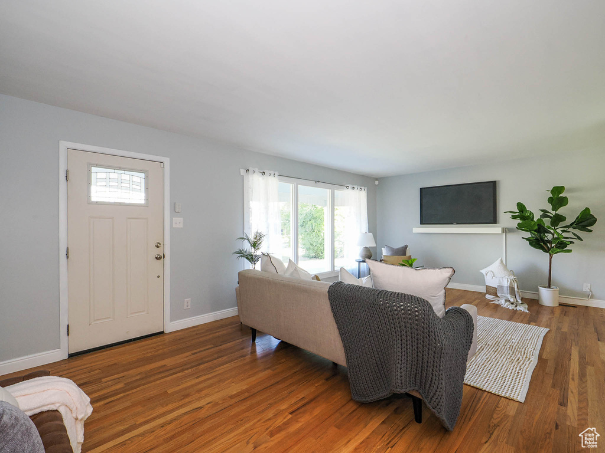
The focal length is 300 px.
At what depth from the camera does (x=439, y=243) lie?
6043 millimetres

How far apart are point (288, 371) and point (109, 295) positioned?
6.74ft

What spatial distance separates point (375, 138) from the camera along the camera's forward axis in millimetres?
3854

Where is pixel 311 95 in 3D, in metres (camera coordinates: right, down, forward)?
(0.08, -1.14, 2.61)

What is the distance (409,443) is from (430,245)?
497 cm

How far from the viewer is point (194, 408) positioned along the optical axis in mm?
2061

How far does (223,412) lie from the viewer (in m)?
2.02

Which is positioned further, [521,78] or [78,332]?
[78,332]

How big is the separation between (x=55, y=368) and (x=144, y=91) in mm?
2553

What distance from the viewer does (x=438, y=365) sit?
66.2 inches

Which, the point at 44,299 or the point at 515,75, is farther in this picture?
the point at 44,299

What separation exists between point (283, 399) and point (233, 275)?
7.51ft

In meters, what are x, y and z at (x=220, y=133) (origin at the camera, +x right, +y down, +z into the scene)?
(-0.99, -1.13, 3.63)

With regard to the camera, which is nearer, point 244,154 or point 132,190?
point 132,190

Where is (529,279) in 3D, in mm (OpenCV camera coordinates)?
(3800, 894, 5027)

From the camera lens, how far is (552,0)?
1.50 m

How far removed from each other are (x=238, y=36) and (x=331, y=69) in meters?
0.70

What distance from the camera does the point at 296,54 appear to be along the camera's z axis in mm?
1979

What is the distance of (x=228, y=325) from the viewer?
378 cm

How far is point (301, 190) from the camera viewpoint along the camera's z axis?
5289mm

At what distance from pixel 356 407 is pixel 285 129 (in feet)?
9.25

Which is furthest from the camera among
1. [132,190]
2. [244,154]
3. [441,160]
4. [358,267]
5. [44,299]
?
[358,267]

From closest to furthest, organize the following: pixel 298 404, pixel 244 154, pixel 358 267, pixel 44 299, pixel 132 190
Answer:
pixel 298 404 → pixel 44 299 → pixel 132 190 → pixel 244 154 → pixel 358 267
